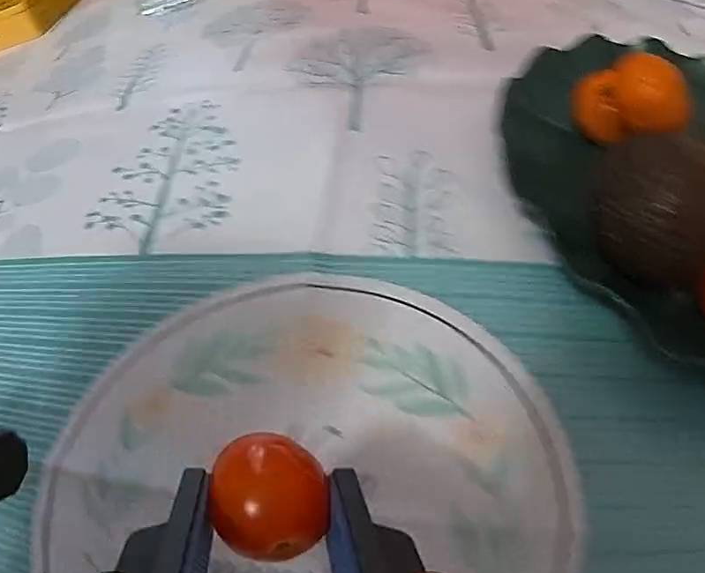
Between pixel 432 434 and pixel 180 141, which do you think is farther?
pixel 180 141

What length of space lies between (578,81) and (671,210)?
13.4 cm

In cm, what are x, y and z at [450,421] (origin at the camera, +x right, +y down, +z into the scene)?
(3.6, 4.8, 18.7)

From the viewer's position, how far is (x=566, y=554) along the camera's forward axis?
155 mm

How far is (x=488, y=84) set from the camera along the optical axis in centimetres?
30.6

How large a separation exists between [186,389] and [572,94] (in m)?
0.243

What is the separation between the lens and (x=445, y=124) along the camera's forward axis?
0.935 feet

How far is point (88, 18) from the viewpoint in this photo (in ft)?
1.541

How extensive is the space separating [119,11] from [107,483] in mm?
481

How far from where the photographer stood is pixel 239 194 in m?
0.267

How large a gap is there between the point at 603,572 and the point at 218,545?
0.441ft

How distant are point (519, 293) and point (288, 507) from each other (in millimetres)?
147

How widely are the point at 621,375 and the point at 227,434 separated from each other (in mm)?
154

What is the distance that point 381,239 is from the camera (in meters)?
0.240

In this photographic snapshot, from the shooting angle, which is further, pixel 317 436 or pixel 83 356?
pixel 83 356

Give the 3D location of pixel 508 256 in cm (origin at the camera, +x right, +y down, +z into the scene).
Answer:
(6.8, -1.4, 22.8)

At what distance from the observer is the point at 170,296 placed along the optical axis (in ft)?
0.763

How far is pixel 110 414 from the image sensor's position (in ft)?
0.654

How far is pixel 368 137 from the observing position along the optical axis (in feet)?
0.930

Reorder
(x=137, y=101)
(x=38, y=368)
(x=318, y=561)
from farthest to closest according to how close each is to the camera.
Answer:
(x=137, y=101)
(x=38, y=368)
(x=318, y=561)

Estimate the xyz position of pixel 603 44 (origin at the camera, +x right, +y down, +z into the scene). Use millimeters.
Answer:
(159, -151, 285)

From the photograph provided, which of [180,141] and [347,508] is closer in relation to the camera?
[347,508]

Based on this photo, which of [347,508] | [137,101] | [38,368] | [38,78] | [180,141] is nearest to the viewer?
[347,508]
